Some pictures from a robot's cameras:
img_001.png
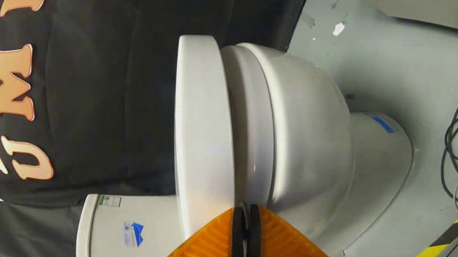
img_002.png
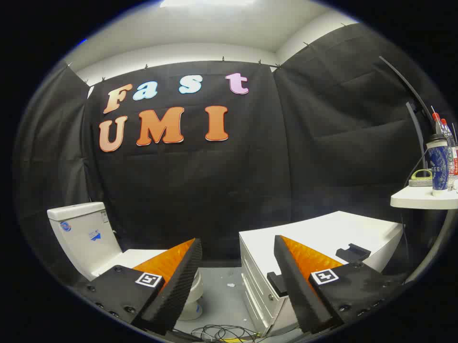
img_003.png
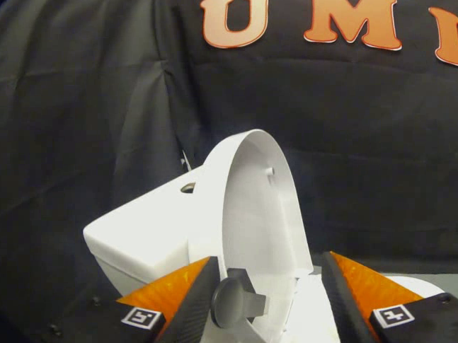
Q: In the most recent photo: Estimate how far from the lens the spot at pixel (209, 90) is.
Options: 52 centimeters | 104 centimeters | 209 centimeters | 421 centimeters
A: 104 centimeters
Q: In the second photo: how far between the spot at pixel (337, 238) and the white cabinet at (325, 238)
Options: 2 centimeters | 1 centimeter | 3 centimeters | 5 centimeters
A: 5 centimeters
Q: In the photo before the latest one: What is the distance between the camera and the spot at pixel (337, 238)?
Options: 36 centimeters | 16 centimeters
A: 36 centimeters
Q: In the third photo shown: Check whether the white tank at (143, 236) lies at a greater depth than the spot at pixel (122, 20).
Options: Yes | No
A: No
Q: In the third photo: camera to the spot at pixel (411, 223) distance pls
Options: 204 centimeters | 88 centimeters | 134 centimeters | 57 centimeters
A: 88 centimeters
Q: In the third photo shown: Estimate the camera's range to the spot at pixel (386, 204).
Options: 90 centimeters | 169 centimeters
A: 90 centimeters
